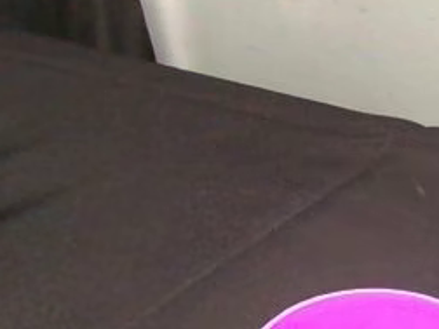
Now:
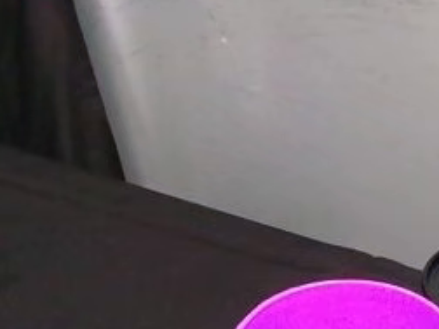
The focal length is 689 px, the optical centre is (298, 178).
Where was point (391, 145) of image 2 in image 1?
out of view
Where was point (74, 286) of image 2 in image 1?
[103, 147]
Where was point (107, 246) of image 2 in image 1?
[139, 115]
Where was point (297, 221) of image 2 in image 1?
hidden
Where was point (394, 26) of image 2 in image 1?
out of view
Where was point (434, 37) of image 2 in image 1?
out of view
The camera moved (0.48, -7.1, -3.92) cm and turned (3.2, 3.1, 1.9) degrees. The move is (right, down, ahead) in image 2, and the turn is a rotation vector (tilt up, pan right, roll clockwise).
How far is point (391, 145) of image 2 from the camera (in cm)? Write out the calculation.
Match in image 1: out of view, so can't triangulate
Depth ≈ 83.8 cm
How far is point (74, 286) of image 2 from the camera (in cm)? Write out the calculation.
Match in image 1: (103, 147)
Lens distortion: small
Corrected for the turn = (103, 147) rotated by (-3.2, -3.1, -1.9) degrees = (62, 193)
Shift in y = 193 - 286 = -93 px
Pixels from centre = 193 - 178 = 15 px
Depth = (focal length * move down - pixels from centre * move ahead) / shift = (689 * (-7.1) - 15 * (-3.92)) / (-93) = (-4891.9 - (-58.8)) / (-93) = -4833.1 / (-93) = 52.0 cm
